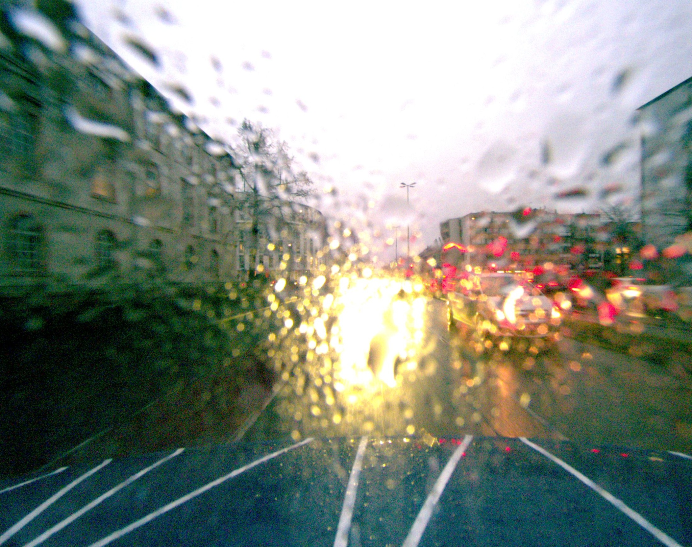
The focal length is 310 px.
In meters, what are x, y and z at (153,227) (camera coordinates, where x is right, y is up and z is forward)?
(-11.46, 2.70, 19.37)

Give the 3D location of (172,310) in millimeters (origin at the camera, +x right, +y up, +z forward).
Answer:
(-7710, -1685, 14286)

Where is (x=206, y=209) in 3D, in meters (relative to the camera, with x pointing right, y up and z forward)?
(-11.12, 5.11, 25.76)

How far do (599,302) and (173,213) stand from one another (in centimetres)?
2514

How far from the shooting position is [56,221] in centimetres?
1377

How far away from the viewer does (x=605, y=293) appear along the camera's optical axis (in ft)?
45.2

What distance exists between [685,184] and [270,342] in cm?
3776

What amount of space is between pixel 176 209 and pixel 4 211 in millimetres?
10251

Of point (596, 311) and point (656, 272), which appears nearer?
point (596, 311)

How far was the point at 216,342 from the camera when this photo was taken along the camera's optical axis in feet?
28.8

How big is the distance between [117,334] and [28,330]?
187 cm

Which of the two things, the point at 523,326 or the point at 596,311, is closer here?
the point at 523,326

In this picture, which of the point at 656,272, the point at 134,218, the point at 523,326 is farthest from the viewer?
the point at 656,272

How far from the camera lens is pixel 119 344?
28.0ft

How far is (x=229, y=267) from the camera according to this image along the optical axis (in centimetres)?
2923

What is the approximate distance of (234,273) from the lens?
30281mm

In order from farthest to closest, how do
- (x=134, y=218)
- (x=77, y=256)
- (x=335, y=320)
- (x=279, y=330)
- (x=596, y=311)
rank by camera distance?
1. (x=134, y=218)
2. (x=77, y=256)
3. (x=596, y=311)
4. (x=335, y=320)
5. (x=279, y=330)

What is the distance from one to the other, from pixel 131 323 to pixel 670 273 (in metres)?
40.9

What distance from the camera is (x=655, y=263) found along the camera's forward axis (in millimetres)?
28272

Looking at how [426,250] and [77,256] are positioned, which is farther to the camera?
[426,250]

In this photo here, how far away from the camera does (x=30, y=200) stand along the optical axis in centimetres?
1277

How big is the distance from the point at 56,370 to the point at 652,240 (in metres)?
42.6

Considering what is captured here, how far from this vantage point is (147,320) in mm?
12271
